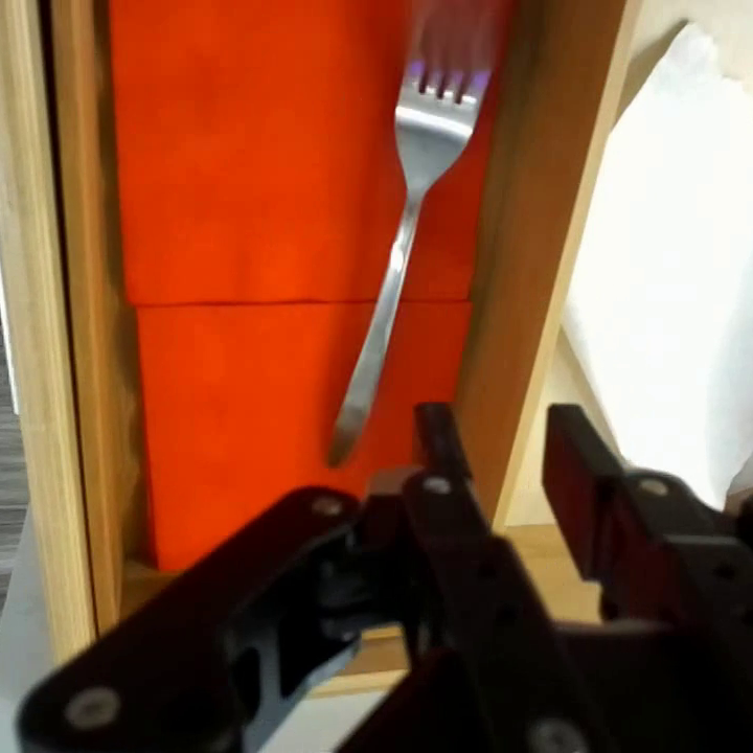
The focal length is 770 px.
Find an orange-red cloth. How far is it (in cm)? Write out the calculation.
Position in the image: (252, 82)
Edges: (117, 152), (394, 152)
Size in pixels = 394 - 117 = 277 px
Physical size ~ 9.3 cm
Distance = focal length * physical size / size in pixels = 770 * 9.3 / 277 = 25.9 cm
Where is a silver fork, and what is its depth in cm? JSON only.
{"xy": [438, 103], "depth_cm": 25.8}
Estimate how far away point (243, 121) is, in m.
0.253
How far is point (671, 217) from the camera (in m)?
0.312
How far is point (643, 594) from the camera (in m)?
0.112
